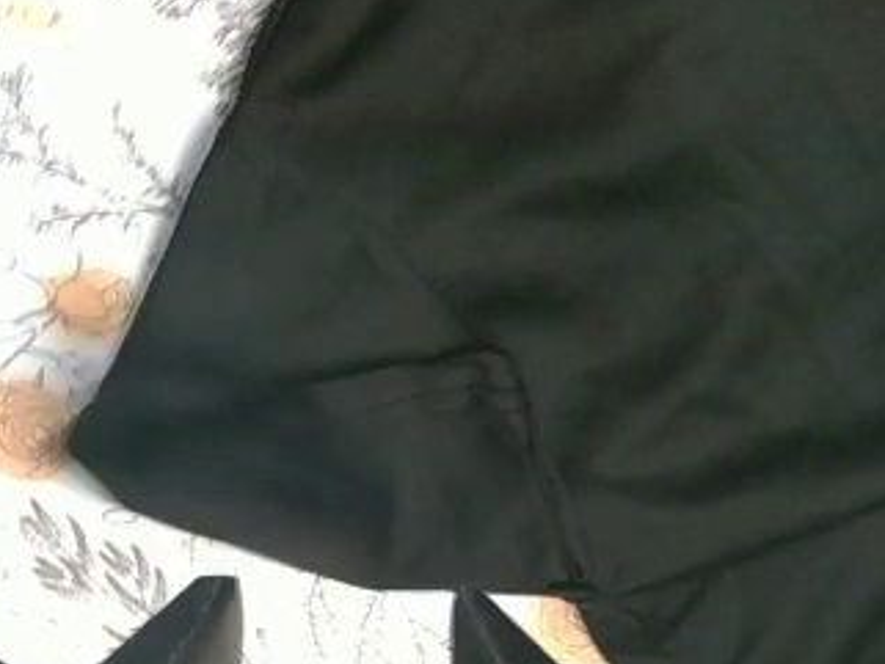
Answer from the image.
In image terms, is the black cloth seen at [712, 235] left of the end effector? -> No
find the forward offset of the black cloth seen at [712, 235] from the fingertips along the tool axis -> Approx. 15.4 cm
